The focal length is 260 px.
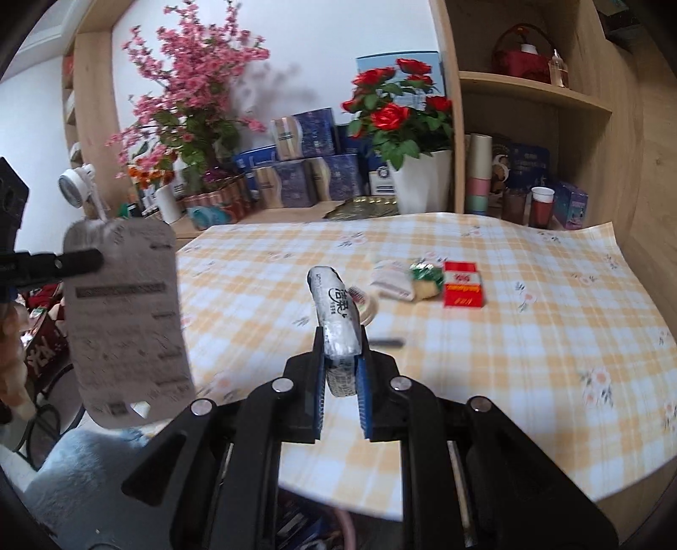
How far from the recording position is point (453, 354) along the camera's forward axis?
0.909ft

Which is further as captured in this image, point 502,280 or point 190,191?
point 190,191

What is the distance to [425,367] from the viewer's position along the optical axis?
0.270 metres

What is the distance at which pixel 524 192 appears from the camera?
21.29 inches

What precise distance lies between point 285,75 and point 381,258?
2.926 ft

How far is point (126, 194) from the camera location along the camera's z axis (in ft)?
4.778

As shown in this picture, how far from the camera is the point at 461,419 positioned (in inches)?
2.54

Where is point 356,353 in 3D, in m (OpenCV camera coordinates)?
(0.007, 0.031, 0.097)

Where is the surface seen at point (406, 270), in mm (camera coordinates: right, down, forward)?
(110, -1, 415)

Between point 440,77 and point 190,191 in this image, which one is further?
point 190,191

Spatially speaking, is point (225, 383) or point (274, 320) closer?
point (225, 383)

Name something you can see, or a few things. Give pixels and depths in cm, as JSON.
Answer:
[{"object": "green wrapper", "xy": [425, 273], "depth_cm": 37.5}, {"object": "round lid", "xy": [365, 303], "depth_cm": 35.6}, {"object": "white wrapper", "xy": [392, 281], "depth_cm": 38.2}, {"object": "silvery wrapped roll", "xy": [335, 313], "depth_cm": 10.6}, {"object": "red box", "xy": [462, 284], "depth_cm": 34.4}]

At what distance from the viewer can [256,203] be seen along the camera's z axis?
39.75 inches

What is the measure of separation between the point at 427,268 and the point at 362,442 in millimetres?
270

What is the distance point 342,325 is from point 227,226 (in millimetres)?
770

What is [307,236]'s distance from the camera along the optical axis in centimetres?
60.8

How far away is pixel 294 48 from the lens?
0.741m

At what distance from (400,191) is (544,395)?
551 mm
